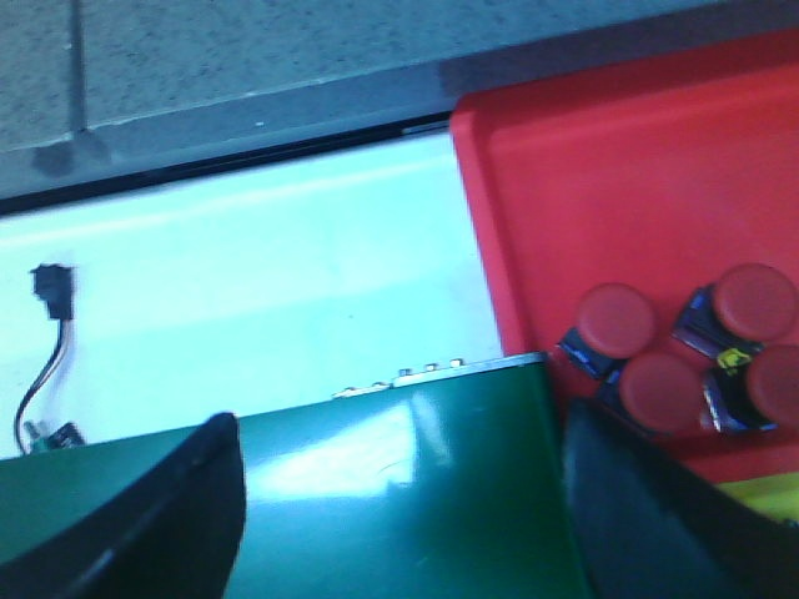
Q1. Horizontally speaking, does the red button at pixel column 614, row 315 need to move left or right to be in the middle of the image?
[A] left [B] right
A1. A

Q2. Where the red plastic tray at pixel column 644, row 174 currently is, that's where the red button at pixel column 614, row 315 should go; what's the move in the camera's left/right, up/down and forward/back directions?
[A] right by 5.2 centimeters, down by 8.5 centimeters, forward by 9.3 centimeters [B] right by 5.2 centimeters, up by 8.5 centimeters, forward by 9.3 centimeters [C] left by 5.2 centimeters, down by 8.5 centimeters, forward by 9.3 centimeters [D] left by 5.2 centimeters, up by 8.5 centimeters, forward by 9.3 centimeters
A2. B

